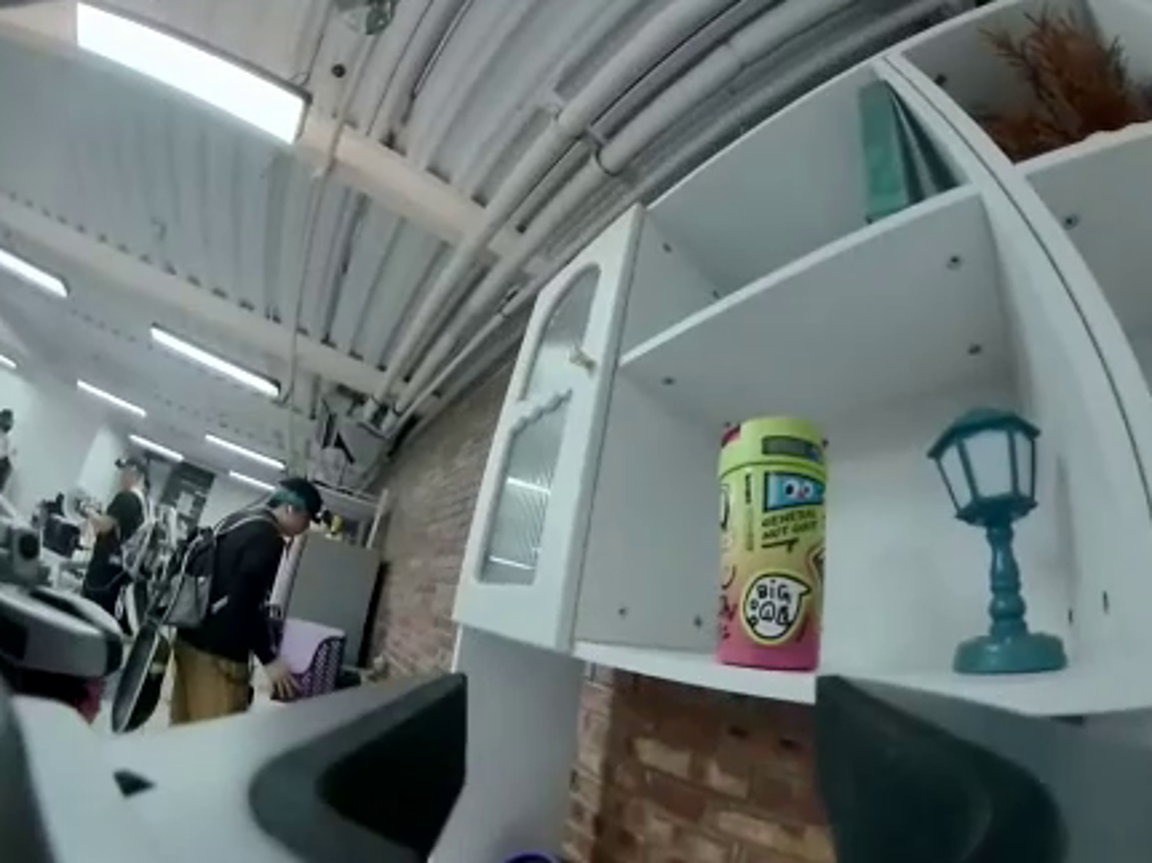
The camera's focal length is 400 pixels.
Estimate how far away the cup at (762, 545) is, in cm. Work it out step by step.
Real size ≈ 7.1 cm
Edges: (720, 545), (824, 545)
Size in the image = 824 − 720 = 104 px
Distance = focal length × real size / size in the image = 400 × 7.1 / 104 = 27.3 cm
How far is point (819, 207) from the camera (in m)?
0.502
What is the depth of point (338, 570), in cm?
221.0
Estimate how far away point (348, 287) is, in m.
2.144
